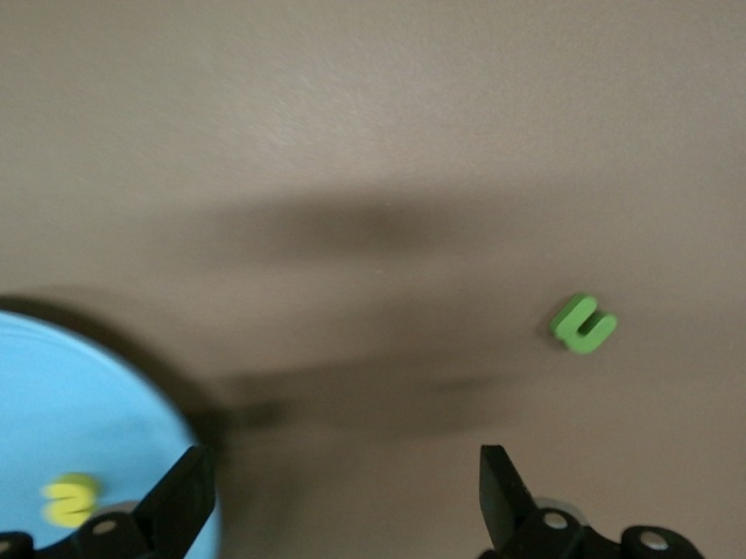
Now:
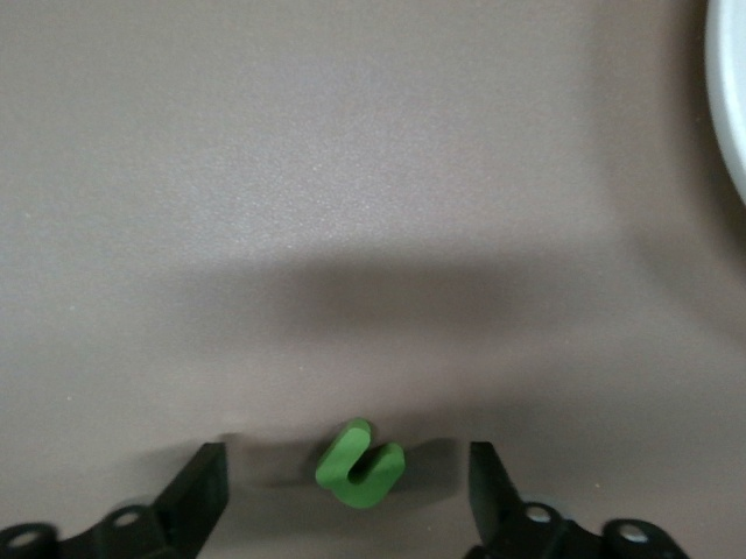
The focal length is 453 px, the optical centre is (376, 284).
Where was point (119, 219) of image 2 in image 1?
[431, 136]
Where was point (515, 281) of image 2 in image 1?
[705, 198]
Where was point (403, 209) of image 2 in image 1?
[638, 141]
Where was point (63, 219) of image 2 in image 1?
[389, 134]
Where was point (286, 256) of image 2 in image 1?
[550, 172]
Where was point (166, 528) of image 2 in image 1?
on the gripper
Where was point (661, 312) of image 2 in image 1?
out of view
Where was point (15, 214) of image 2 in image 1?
[353, 128]
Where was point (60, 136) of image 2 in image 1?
[393, 67]
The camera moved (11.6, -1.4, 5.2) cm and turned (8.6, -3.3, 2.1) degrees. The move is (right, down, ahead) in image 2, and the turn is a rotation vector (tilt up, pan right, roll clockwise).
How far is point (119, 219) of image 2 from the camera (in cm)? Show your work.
In image 1: (431, 136)
Lens distortion: small
Corrected for the turn = (431, 136) rotated by (-8.6, 3.3, -2.1) degrees = (451, 205)
Disparity in x = 451 - 119 = 332 px
Pixels from centre = 451 - 376 = 75 px
Depth = (focal length * move right - pixels from centre * move ahead) / disparity = (453 * 11.6 - 75 * 5.2) / 332 = (5254.8 - 390) / 332 = 4864.8 / 332 = 14.7 cm
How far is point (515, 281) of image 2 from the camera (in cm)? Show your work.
In image 1: (705, 198)
Lens distortion: small
Corrected for the turn = (705, 198) rotated by (-8.6, 3.3, -2.1) degrees = (737, 252)
Disparity in x = 737 - 515 = 222 px
Pixels from centre = 737 - 376 = 361 px
Depth = (focal length * move right - pixels from centre * move ahead) / disparity = (453 * 11.6 - 361 * 5.2) / 222 = (5254.8 - 1877.2) / 222 = 3377.6 / 222 = 15.2 cm
